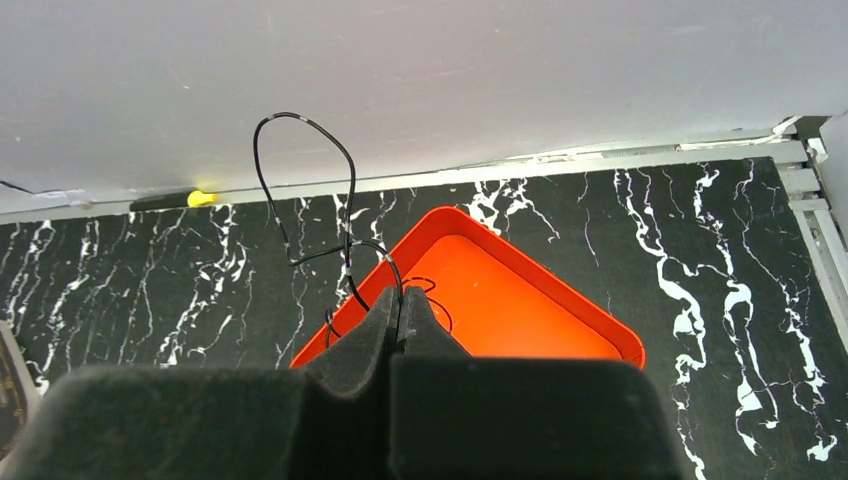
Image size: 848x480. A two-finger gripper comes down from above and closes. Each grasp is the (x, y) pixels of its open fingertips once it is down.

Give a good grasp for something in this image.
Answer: [[514, 287], [528, 251]]

